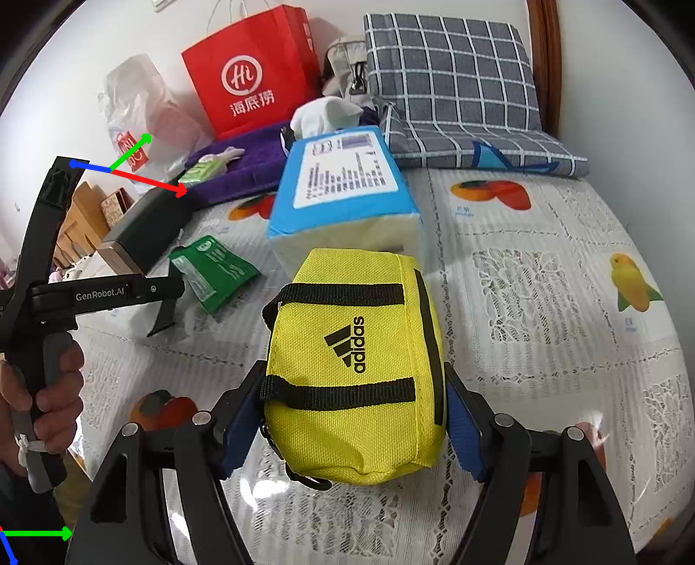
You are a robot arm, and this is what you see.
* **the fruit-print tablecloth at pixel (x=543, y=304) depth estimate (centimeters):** 14.5
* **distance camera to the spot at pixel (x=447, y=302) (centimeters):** 16.1
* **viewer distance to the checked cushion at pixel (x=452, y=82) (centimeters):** 28.2
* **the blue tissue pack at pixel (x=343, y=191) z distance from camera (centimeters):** 15.4
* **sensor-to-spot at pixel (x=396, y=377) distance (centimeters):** 9.9
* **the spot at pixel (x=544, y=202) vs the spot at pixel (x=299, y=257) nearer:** spot at pixel (x=299, y=257)
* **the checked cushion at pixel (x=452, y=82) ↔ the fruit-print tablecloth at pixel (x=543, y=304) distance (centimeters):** 34.8
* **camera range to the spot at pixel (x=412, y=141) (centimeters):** 26.2
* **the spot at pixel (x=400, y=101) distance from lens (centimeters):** 30.8
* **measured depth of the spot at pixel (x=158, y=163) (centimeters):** 40.1
